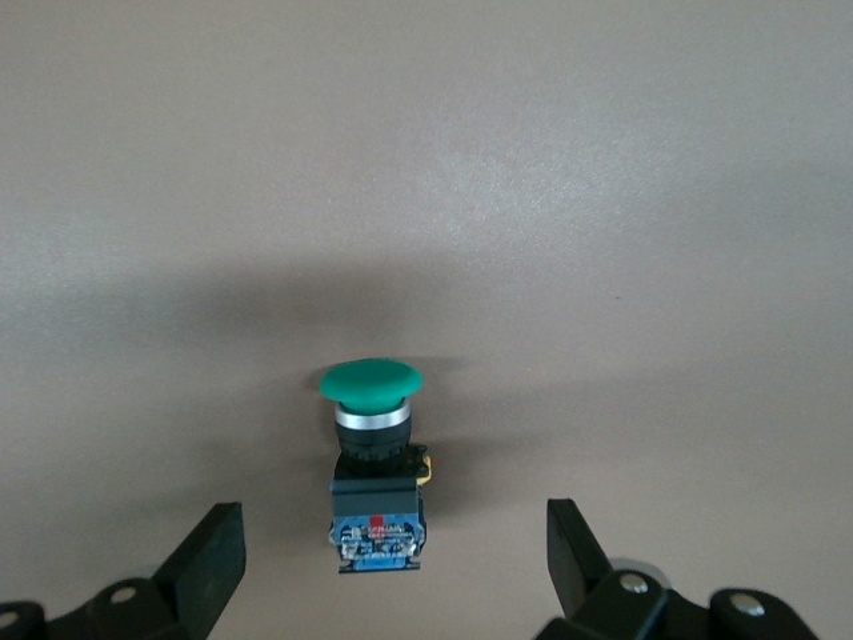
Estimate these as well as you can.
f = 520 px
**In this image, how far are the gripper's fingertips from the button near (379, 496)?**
Approx. 3.2 centimeters.

